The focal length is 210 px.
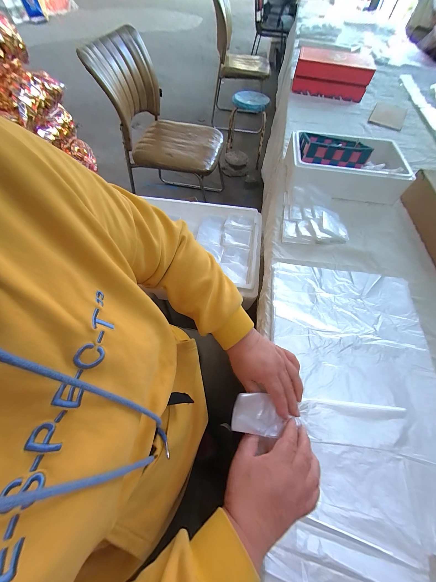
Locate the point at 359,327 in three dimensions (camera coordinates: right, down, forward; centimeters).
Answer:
(28.8, 7.5, 41.8)

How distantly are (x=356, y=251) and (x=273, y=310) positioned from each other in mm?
280

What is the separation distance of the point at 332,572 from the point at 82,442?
14.31 inches

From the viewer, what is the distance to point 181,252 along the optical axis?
32.9cm

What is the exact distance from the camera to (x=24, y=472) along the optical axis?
0.142m

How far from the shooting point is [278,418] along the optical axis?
0.341 metres

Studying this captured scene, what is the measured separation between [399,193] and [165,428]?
31.08 inches

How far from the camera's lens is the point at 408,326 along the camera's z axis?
0.421 metres

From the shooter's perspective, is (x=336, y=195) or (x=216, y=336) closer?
(x=216, y=336)

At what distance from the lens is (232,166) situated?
1534mm

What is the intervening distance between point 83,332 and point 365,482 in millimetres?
442

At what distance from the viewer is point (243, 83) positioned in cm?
153.2

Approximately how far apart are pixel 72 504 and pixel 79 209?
235 millimetres

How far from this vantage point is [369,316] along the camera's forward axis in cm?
43.2

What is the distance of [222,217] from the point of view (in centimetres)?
69.9

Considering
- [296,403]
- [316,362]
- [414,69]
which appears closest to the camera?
[296,403]

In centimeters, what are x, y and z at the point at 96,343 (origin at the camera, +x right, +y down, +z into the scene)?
(-10.7, 4.6, 18.2)

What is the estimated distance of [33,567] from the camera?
13.0cm

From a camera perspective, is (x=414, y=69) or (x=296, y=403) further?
(x=414, y=69)

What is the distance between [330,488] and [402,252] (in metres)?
0.528

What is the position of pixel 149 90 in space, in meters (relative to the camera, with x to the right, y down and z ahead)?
(-0.351, -1.020, 1.050)

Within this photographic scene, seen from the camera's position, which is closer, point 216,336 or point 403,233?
point 216,336

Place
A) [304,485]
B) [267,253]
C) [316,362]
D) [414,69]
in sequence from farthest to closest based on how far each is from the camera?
[414,69] > [267,253] > [316,362] > [304,485]
